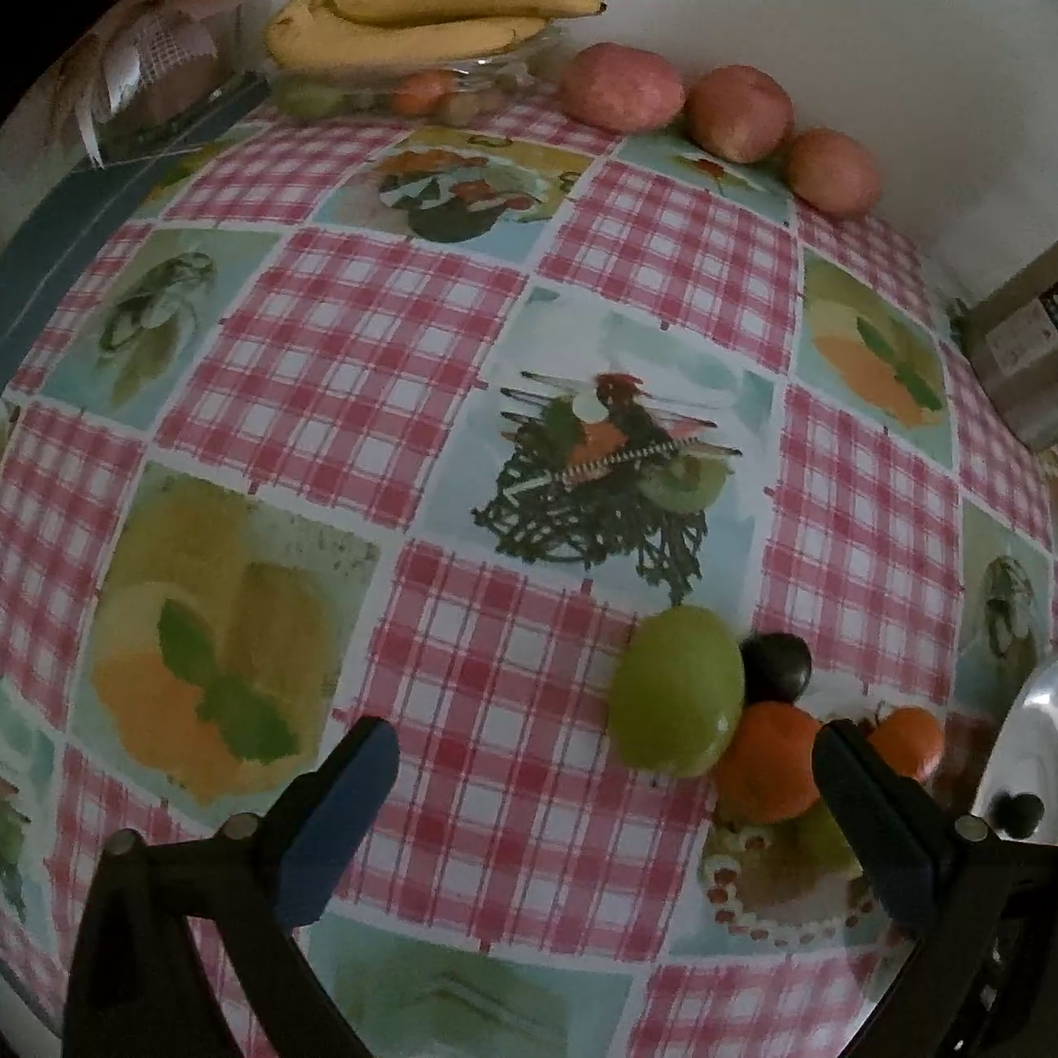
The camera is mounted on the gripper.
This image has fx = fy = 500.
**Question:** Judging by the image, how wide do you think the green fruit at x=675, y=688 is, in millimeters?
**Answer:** That'd be about 37 mm.

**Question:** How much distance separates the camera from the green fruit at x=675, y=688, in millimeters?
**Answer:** Maybe 130 mm.

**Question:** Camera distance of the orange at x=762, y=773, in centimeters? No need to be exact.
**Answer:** Estimated at 13 cm.

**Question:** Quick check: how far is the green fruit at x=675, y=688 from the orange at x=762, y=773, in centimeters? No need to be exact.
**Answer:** Around 4 cm, point to point.

